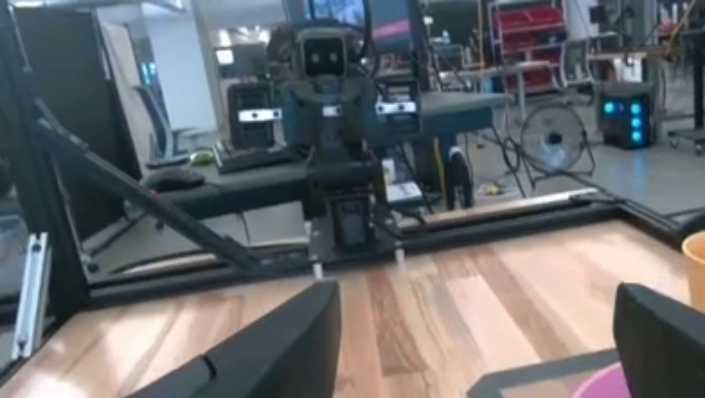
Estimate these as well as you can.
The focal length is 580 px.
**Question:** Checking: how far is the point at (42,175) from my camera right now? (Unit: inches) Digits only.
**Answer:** 28.8

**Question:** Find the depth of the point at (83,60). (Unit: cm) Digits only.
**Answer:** 356.8

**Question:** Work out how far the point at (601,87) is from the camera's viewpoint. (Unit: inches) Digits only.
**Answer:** 189.5

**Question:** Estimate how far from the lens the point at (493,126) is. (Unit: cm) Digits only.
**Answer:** 126.5

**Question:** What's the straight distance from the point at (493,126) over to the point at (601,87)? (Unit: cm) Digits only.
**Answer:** 406.9

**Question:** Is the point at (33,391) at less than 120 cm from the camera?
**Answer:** Yes

